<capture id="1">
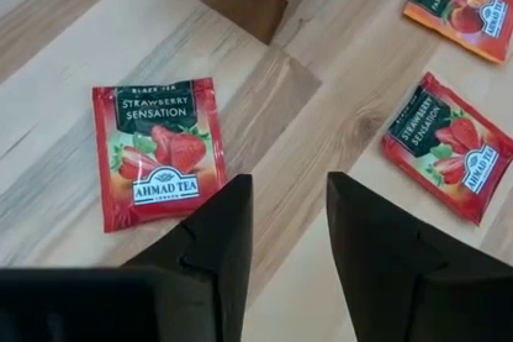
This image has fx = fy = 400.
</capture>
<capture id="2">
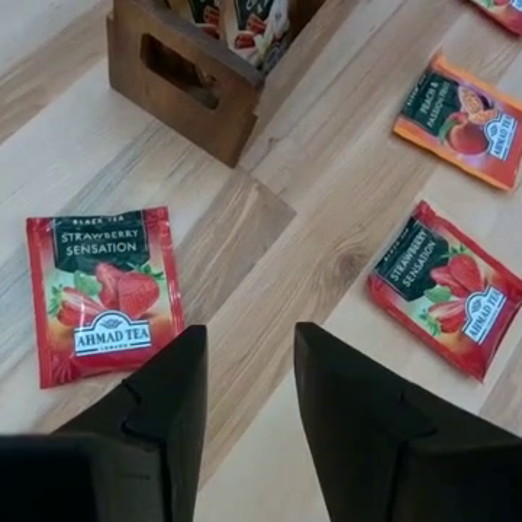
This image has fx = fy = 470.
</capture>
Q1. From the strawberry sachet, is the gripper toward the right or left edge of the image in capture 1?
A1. left

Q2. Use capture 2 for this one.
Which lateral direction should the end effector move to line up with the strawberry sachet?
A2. left

